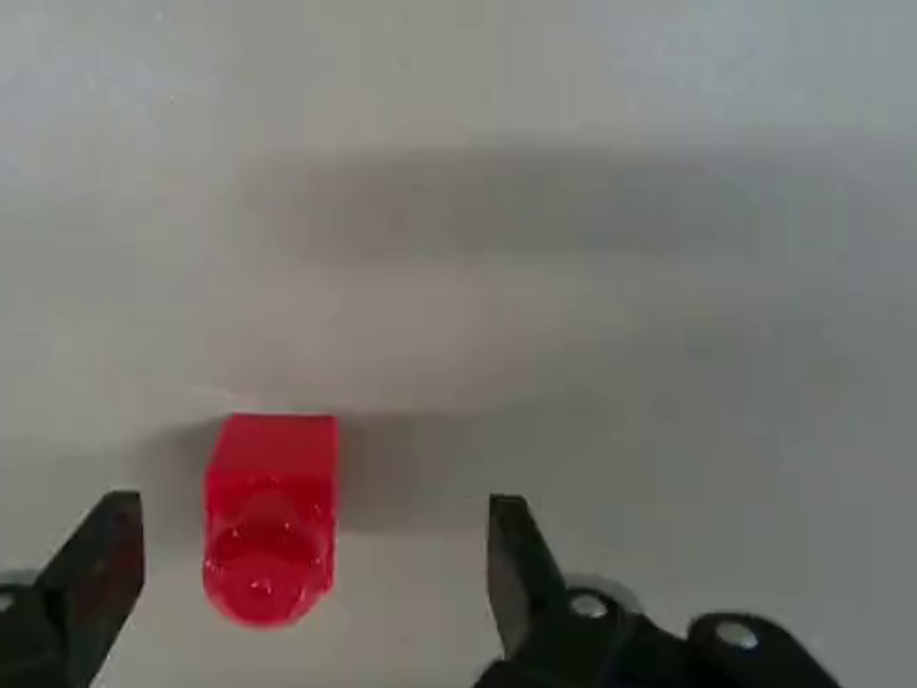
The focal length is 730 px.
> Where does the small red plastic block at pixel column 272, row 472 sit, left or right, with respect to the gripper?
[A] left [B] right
[A] left
